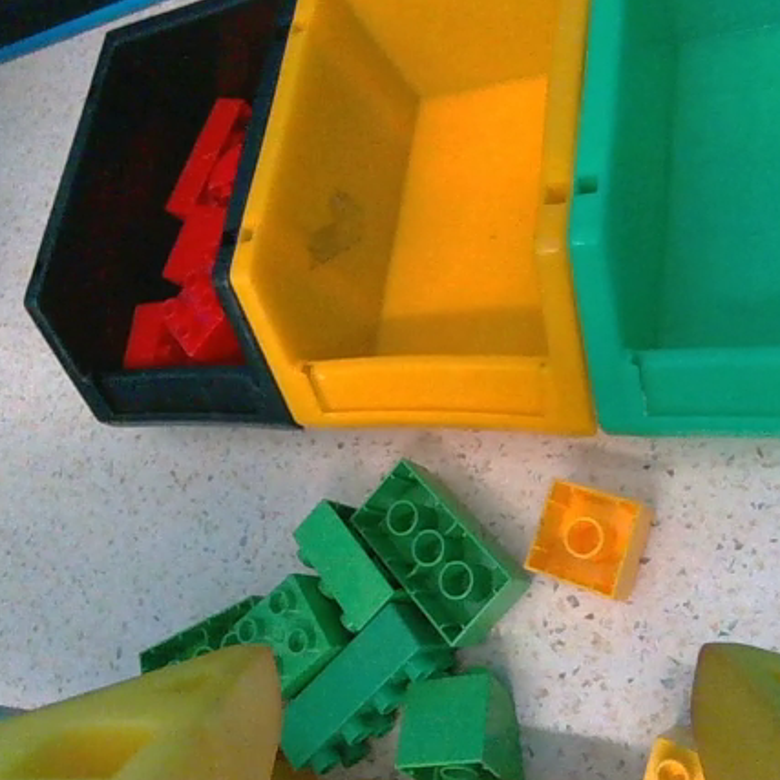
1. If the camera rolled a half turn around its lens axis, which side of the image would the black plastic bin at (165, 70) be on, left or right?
right
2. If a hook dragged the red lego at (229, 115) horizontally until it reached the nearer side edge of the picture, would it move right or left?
left
